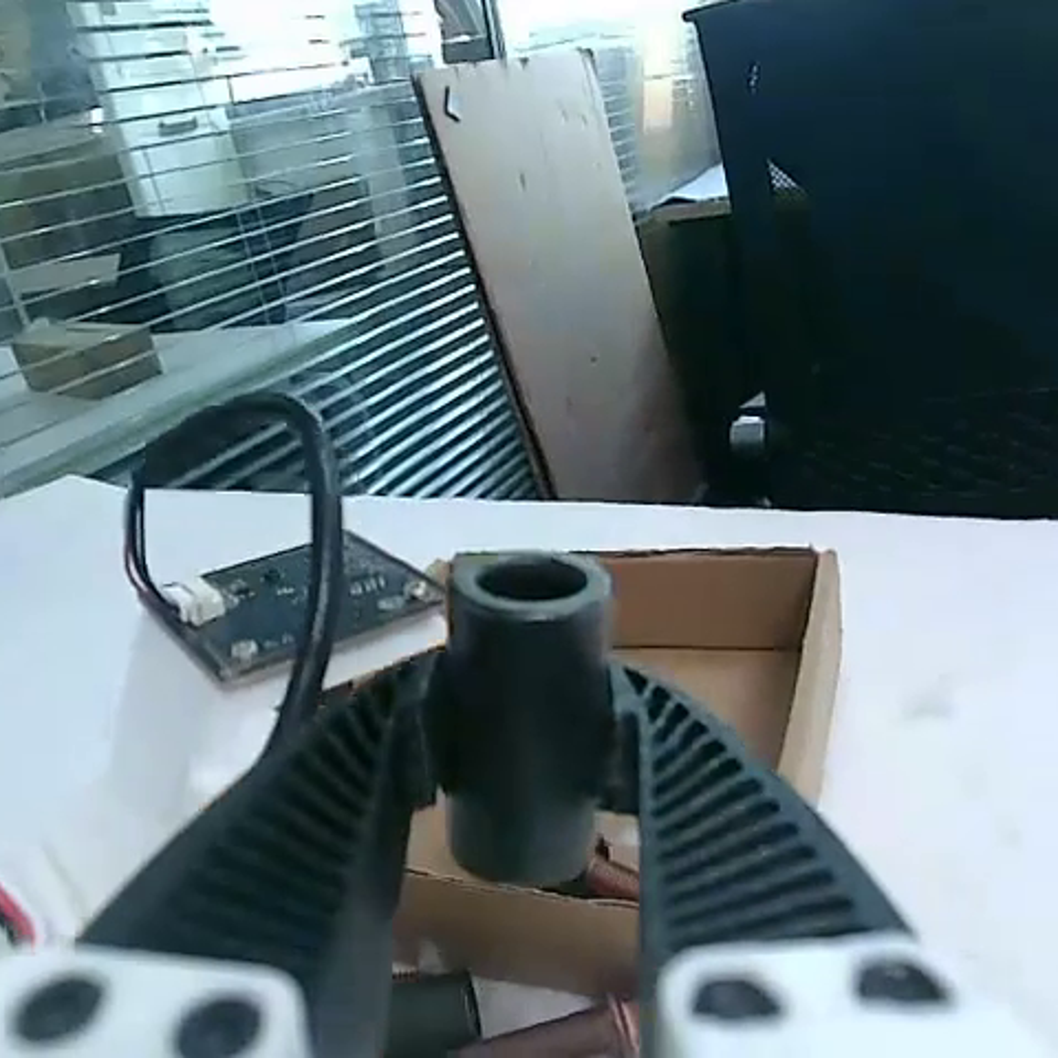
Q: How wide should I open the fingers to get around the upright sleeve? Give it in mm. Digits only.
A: 22
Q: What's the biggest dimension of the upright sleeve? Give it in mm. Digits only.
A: 41
